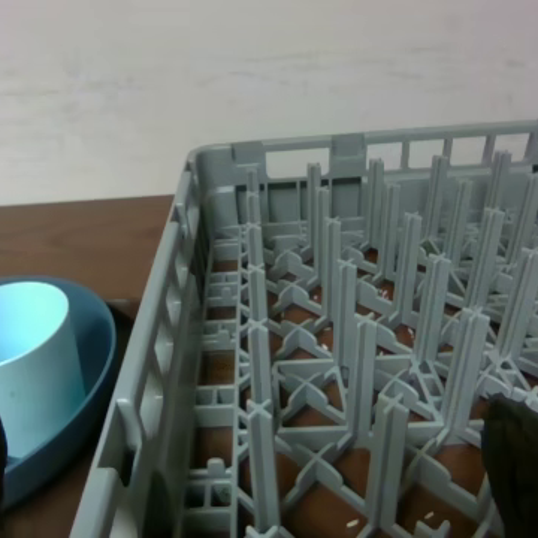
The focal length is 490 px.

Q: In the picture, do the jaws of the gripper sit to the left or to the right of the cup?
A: right
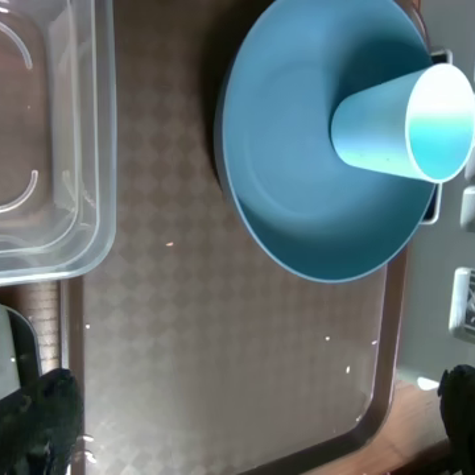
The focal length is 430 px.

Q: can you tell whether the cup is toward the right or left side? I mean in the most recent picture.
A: right
